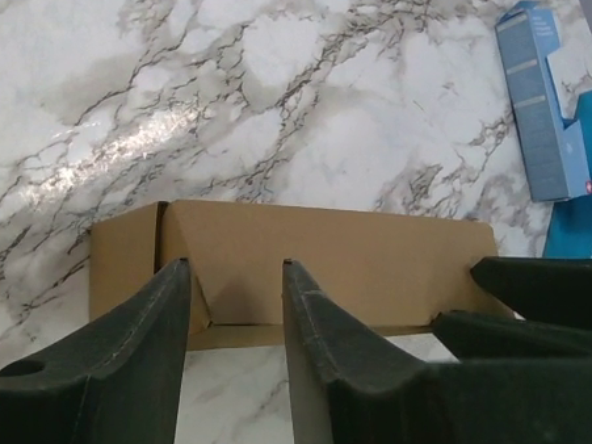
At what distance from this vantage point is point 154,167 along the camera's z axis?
266 millimetres

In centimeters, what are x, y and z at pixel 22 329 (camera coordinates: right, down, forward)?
(-12.4, 4.9, 22.4)

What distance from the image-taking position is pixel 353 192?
0.344 metres

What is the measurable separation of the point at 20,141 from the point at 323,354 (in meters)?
0.207

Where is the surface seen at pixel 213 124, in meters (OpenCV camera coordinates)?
(-0.047, -0.056, 0.289)

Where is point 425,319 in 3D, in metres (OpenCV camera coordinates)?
(0.054, 0.041, 0.220)

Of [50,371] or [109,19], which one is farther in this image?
[109,19]

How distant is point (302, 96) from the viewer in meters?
0.326

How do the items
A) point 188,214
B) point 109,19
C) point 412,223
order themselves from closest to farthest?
point 188,214, point 412,223, point 109,19

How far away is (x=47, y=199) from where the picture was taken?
23.5 centimetres

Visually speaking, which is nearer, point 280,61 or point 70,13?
point 70,13

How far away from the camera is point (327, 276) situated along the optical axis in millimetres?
198

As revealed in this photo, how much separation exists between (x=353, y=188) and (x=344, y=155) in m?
0.023

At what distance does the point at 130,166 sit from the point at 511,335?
0.190 m

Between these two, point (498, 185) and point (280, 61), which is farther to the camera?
point (498, 185)

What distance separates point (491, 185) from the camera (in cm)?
42.9

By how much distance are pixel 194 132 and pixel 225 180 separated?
0.105 ft

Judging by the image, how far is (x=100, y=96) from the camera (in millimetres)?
253

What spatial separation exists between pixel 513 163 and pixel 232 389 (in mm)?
310

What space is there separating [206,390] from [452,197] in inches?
9.26

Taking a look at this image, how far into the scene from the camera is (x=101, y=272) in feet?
0.739

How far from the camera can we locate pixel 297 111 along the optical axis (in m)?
0.323

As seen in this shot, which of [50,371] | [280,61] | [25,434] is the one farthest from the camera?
[280,61]
